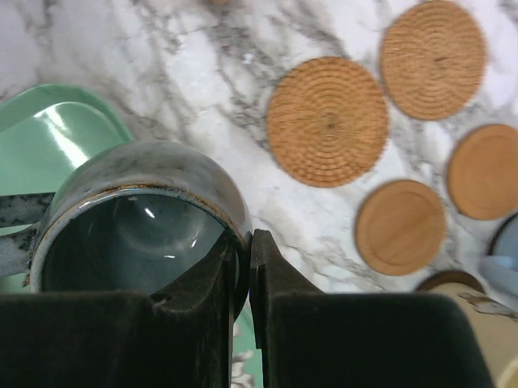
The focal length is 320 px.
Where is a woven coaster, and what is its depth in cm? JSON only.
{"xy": [328, 116], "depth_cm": 26.6}
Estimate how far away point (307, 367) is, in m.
0.030
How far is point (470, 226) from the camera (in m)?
0.307
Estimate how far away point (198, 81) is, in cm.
25.1
